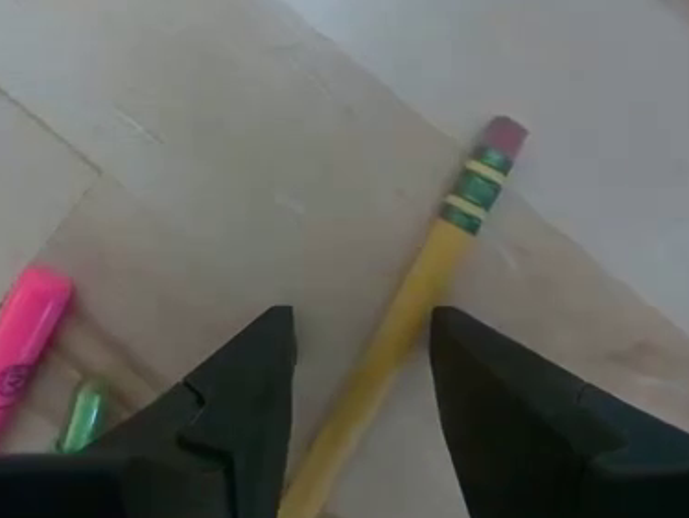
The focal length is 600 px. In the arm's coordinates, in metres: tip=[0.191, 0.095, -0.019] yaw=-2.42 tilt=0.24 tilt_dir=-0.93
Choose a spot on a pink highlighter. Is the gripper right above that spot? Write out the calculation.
Pink highlighter: at (0, 382)
Where the gripper would land: (364, 330)
Gap right in the image: about -0.063 m
Gap up in the image: about -0.008 m
Image right, in the arm's axes = (cos(yaw), sin(yaw)) = (cos(-2.42), sin(-2.42)) = (-0.751, -0.661)
Image up, in the arm's axes = (-sin(yaw), cos(yaw)) = (0.661, -0.751)
Move = gap right * image right + gap up * image up = -0.063 * (-0.751, -0.661) + (-0.008) * (0.661, -0.751) = (0.042, 0.048) m
Goal = tip + move = (0.191, 0.095) + (0.042, 0.048) = (0.233, 0.143) m
Distance to move = sqrt(0.042^2 + 0.048^2) = 0.064 m
Lined up (within 0.02 m)? 0.064 >= 0.02, so no
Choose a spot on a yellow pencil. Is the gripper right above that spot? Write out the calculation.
Yellow pencil: at (424, 290)
Where the gripper would land: (364, 330)
Gap right in the image: about 0.011 m
Gap up in the image: about 0.008 m
Image right, in the arm's axes = (cos(yaw), sin(yaw)) = (cos(-2.42), sin(-2.42)) = (-0.751, -0.661)
Image up, in the arm's axes = (-sin(yaw), cos(yaw)) = (0.661, -0.751)
Move = gap right * image right + gap up * image up = 0.011 * (-0.751, -0.661) + 0.008 * (0.661, -0.751) = (-0.003, -0.013) m
Goal = tip + move = (0.191, 0.095) + (-0.003, -0.013) = (0.188, 0.082) m
Distance to move = sqrt((-0.003)^2 + (-0.013)^2) = 0.013 m
Lined up (within 0.02 m)? 0.013 < 0.02, so yes
